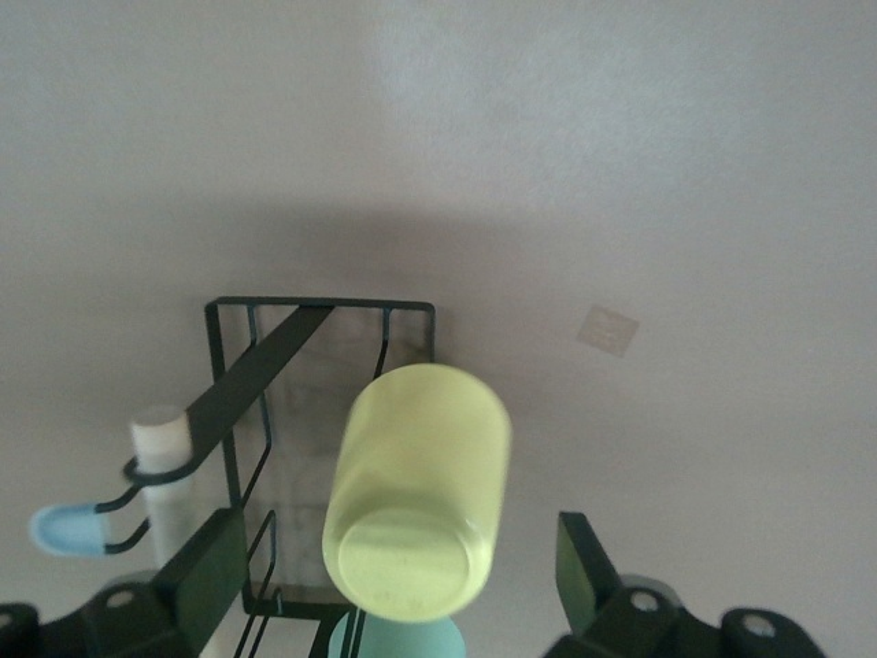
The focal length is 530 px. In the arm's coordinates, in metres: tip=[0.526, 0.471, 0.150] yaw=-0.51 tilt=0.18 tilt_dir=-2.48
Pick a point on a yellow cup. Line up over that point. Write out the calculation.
Yellow cup: at (414, 498)
Where the gripper would land: (411, 499)
Gap right in the picture ~ 0.000 m
Gap up in the picture ~ -0.001 m
Picture right, in the arm's axes = (cos(yaw), sin(yaw)) = (cos(-0.51), sin(-0.51)) = (0.873, -0.488)
Picture up, in the arm's axes = (-sin(yaw), cos(yaw)) = (0.488, 0.873)
Move = gap right * picture right + gap up * picture up = 0.000 * (0.873, -0.488) + (-0.001) * (0.488, 0.873) = (0.000, -0.001) m
New position = tip + move = (0.526, 0.471) + (0.000, -0.001) = (0.526, 0.470) m
Distance to move = sqrt(0.000**2 + (-0.001)**2) = 0.001 m
Already lined up (within 0.02 m)? 0.001 < 0.02, so yes
